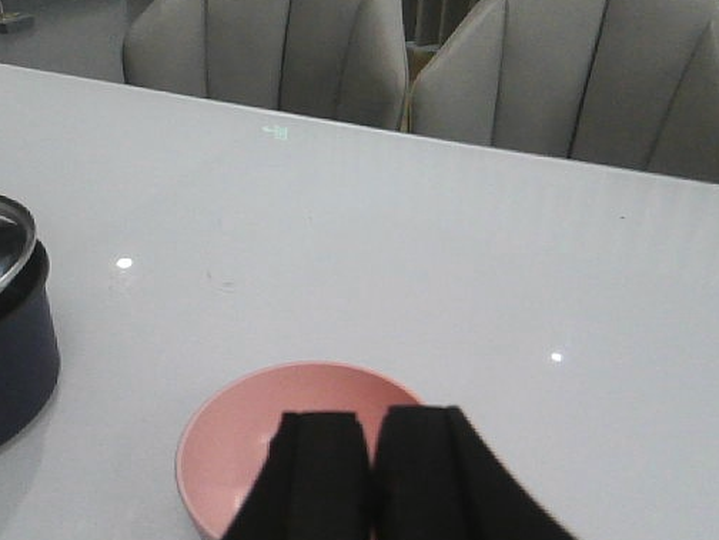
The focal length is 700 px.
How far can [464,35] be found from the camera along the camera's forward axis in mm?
1047

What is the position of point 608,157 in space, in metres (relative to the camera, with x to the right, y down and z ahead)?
(0.372, -0.167, 1.058)

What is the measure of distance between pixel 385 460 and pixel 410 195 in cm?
65.4

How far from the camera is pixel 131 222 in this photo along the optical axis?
0.657 m

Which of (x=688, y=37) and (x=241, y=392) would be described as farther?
(x=688, y=37)

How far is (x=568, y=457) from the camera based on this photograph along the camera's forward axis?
17.12 inches

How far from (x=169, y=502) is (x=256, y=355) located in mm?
134

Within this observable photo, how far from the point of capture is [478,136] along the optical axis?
1.091 metres

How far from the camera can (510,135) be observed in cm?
109.5

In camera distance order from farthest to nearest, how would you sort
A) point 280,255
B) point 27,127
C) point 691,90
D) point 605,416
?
point 691,90, point 27,127, point 280,255, point 605,416

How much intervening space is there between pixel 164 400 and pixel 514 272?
1.048 ft

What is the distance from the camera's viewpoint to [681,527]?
394 mm

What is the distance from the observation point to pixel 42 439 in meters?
0.421

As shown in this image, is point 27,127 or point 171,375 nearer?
point 171,375

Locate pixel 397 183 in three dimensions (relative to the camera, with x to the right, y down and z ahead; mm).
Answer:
(41, -94, 761)

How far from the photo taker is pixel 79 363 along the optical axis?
480mm

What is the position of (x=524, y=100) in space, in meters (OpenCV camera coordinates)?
(0.251, -0.258, 1.077)

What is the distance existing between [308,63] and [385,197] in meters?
0.528

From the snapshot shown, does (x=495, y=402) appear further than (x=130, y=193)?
No

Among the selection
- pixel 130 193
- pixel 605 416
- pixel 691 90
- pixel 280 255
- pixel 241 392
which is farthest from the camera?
pixel 691 90

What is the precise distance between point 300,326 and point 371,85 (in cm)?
63.6

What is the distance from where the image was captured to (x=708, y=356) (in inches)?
20.87

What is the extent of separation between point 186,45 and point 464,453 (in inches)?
46.52
